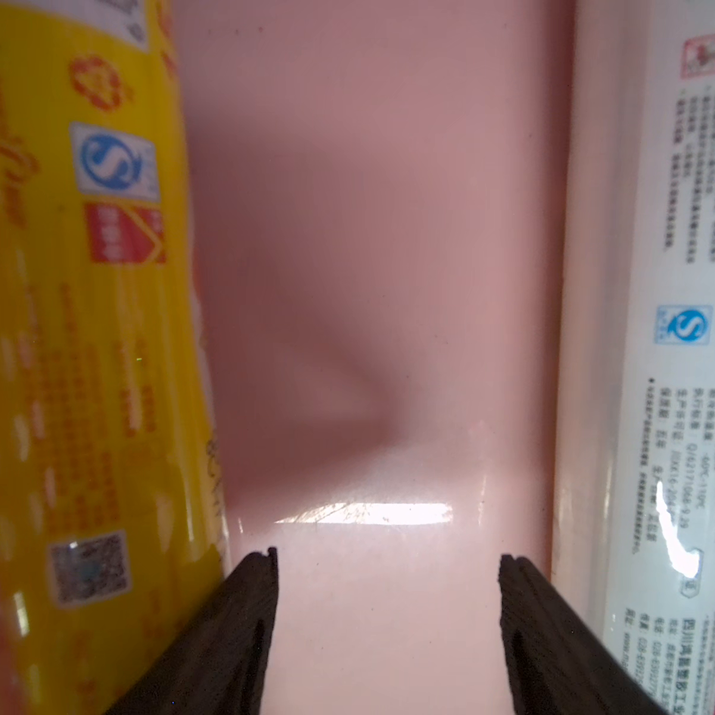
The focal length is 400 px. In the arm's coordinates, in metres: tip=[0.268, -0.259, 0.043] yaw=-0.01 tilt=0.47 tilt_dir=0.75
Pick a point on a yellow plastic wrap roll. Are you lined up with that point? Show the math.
Yellow plastic wrap roll: at (37, 87)
Spot straight below the gripper: (358, 512)
Gap right in the picture ≈ -0.055 m
Gap up in the picture ≈ 0.089 m
Picture right, in the arm's axes = (cos(yaw), sin(yaw)) = (cos(-0.01), sin(-0.01)) = (1.000, -0.010)
Picture up, in the arm's axes = (-sin(yaw), cos(yaw)) = (0.010, 1.000)
Move = gap right · picture right + gap up · picture up = -0.055 · (1.000, -0.010) + 0.089 · (0.010, 1.000) = (-0.054, 0.090) m
New position = tip + move = (0.268, -0.259) + (-0.054, 0.090) = (0.214, -0.169) m
Length of the move = √((-0.054)² + 0.090²) = 0.105 m
Lined up (within 0.02 m)? 0.105 ≥ 0.02, so no
